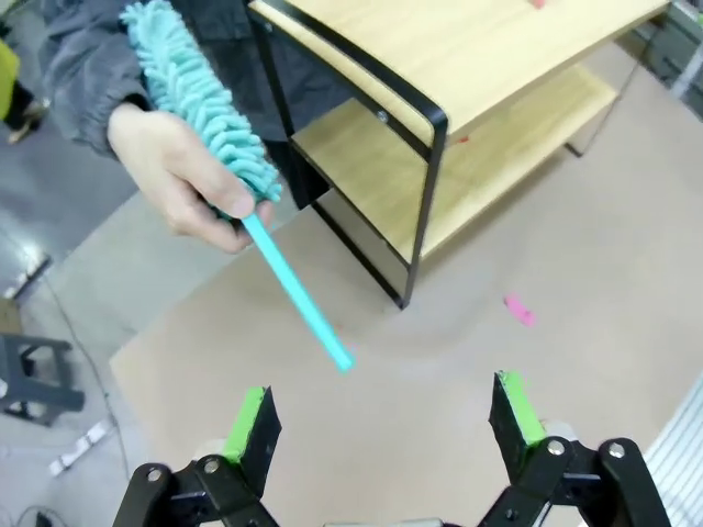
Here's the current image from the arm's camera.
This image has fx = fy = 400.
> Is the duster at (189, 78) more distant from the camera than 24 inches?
No.
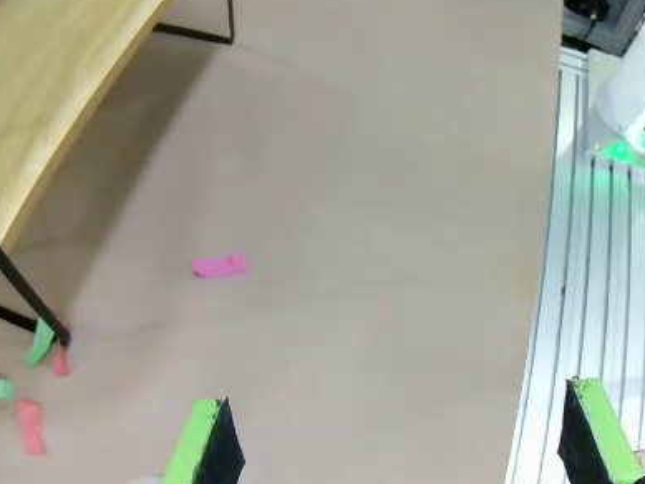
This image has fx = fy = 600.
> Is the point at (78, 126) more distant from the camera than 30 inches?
No.
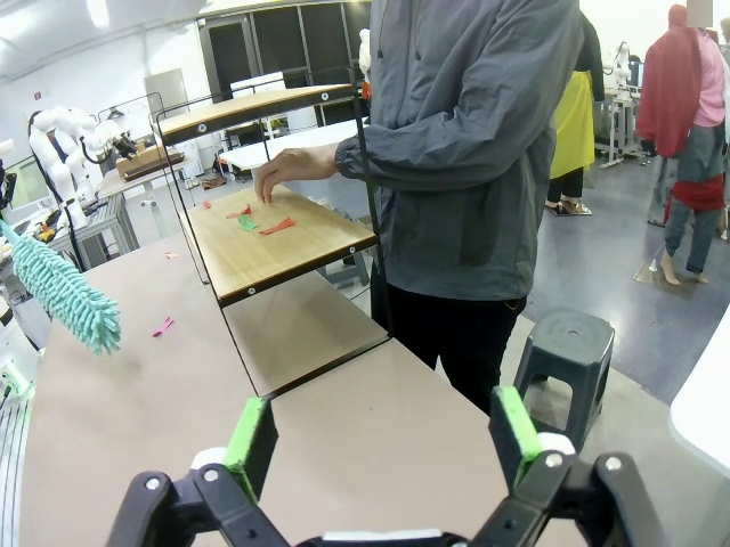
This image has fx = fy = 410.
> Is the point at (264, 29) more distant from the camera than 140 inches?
Yes.
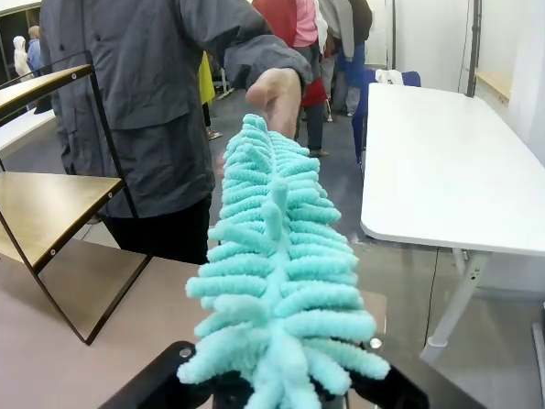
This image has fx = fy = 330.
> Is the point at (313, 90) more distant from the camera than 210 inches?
No.
